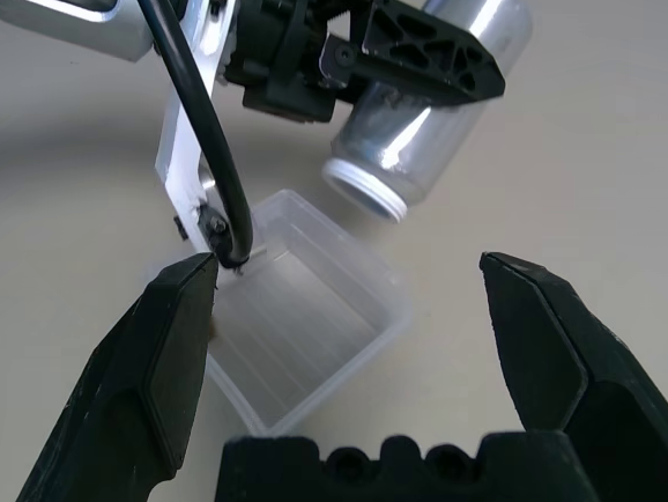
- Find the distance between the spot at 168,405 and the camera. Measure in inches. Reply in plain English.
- Close to 3.4 inches.
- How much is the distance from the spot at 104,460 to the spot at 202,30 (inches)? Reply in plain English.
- Roughly 6.0 inches.
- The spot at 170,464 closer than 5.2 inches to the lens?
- yes
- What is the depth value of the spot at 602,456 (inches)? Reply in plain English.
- I'd say 3.2 inches.
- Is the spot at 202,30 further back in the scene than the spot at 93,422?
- yes
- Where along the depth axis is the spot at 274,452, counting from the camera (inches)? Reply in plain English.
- Roughly 2.5 inches from the viewpoint.
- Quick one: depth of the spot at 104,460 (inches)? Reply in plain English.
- It's roughly 2.8 inches from the lens.
